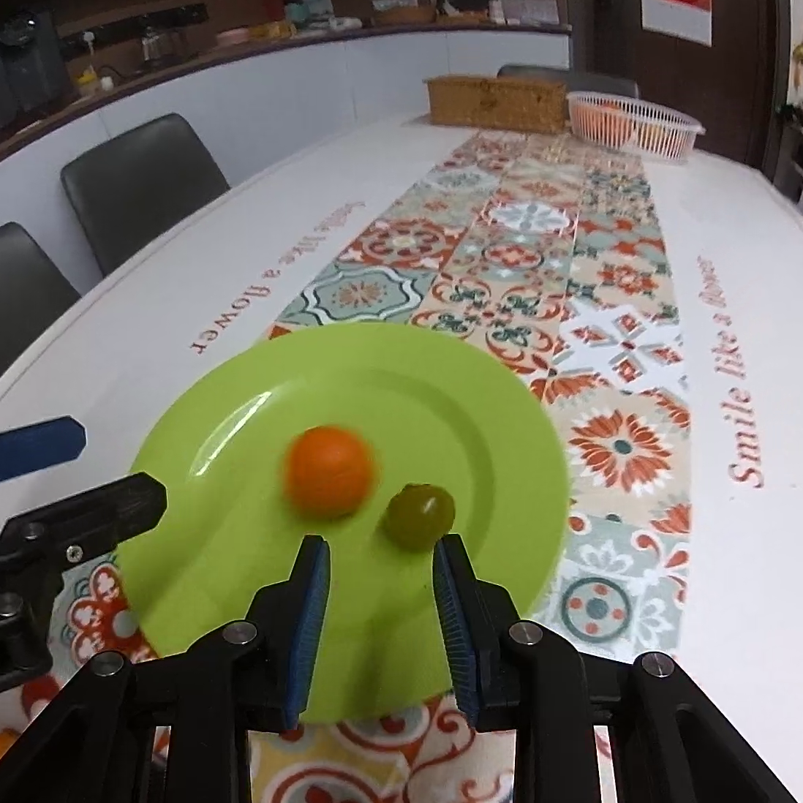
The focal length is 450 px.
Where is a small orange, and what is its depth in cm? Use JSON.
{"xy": [328, 462], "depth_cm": 18.8}
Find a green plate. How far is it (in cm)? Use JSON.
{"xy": [441, 412], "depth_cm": 23.5}
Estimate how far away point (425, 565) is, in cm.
18.5
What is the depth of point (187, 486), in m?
0.221
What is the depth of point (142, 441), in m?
0.264
